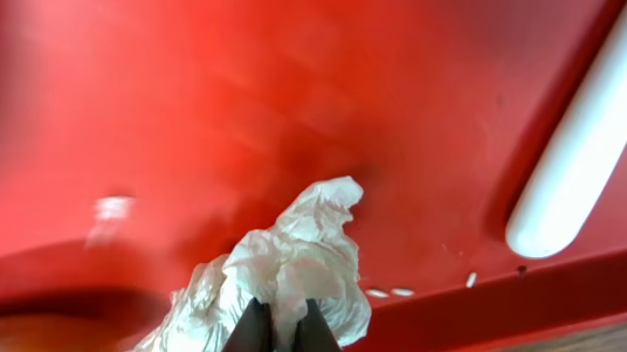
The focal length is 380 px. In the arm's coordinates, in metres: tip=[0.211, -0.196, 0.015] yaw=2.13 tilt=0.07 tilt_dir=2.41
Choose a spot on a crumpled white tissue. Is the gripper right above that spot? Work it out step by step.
Crumpled white tissue: pixel (286, 261)
Spot straight below the gripper: (278, 259)
Gap right in the image ~ 0.001 m
Gap up in the image ~ 0.015 m
Image right, in the arm's axes = (cos(yaw), sin(yaw)) = (cos(2.13), sin(2.13)) = (-0.531, 0.848)
Image up, in the arm's axes = (-sin(yaw), cos(yaw)) = (-0.848, -0.531)
Move = gap right * image right + gap up * image up = 0.001 * (-0.531, 0.848) + 0.015 * (-0.848, -0.531) = (-0.013, -0.007) m
Goal = tip + move = (0.211, -0.196) + (-0.013, -0.007) = (0.198, -0.203) m
Distance to move = sqrt((-0.013)**2 + (-0.007)**2) = 0.015 m
Lined up (within 0.02 m)? 0.015 < 0.02, so yes
